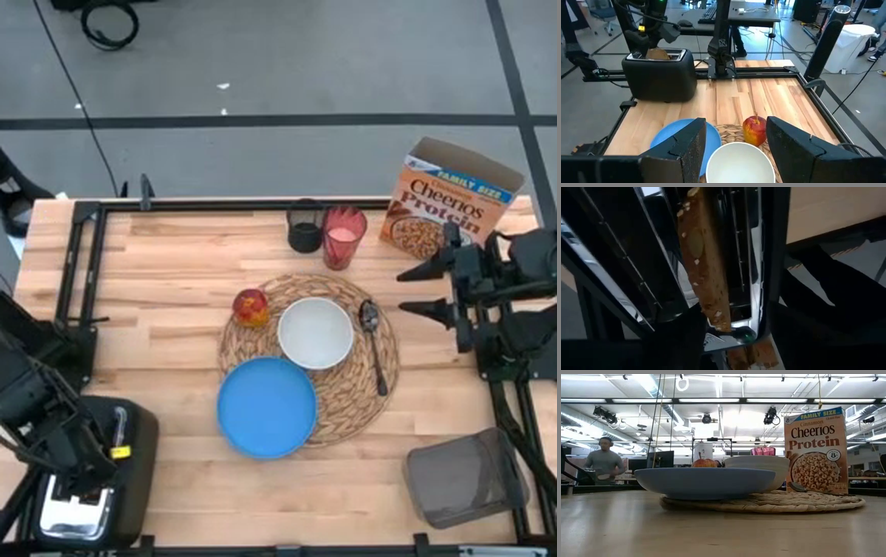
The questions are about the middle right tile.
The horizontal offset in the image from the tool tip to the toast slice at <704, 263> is 1.9 centimetres left.
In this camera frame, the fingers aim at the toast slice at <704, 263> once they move up.
